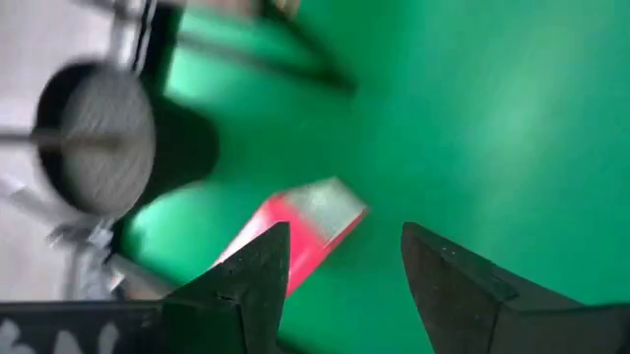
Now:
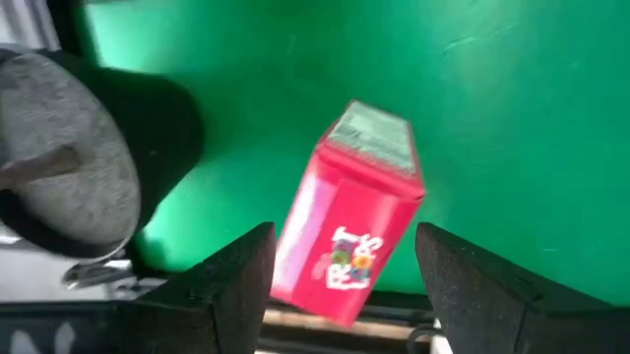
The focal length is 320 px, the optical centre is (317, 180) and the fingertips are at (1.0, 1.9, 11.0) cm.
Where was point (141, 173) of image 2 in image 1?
[155, 171]
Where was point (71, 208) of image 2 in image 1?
[94, 178]
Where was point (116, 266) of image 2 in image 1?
[99, 237]
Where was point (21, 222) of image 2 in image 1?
[57, 173]
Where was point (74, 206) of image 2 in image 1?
[97, 177]
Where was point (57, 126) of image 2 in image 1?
[115, 118]
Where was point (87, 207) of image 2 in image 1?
[105, 181]
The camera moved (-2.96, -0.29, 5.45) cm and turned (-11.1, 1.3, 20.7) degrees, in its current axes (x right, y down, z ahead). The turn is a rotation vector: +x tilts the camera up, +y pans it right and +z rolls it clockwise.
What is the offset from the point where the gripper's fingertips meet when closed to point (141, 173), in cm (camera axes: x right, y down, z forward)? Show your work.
Same point in image 1: (155, 171)
Lens distortion: small
Corrected for the turn = (155, 171) rotated by (11.1, -1.3, -20.7) degrees = (141, 170)
Shift in y = 170 − 173 = -3 px, too small to triangulate
Depth by eye ≈ 17.1 cm
Right of the camera = (x − centre x) × depth / focal length = (141 − 317) × 17.1 / 320 = -9.4 cm
Down from the camera = (y − centre y) × depth / focal length = (173 − 180) × 17.1 / 320 = -0.4 cm
Offset = (right, down, depth) − fingertips = (-9.4, -0.4, 17.1) − (1.0, 1.9, 11.0) = (-10.4, -2.3, 6.1) cm
If I closed now, would that point be between the fingertips? no
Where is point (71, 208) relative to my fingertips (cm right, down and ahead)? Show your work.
Same point in image 1: (94, 178)
Lens distortion: small
Corrected for the turn = (94, 178) rotated by (11.1, -1.3, -20.7) degrees = (87, 198)
Shift in x = 87 − 71 = 16 px
Pixels from centre = 87 − 317 = -230 px
Depth = (focal length × move right − pixels from centre × move ahead) / shift = (320 × (-2.96) − (-230) × 5.45) / 16 = (-947.2 − (-1253.5)) / 16 = 306.3 / 16 = 19.1 cm
Right of the camera ≈ -15.0 cm
Down from the camera ≈ 1.7 cm
Offset = (right, down, depth) − fingertips = (-15.0, 1.7, 19.1) − (1.0, 1.9, 11.0) = (-16.0, -0.2, 8.1) cm
If I closed now, would that point be between the fingertips? no
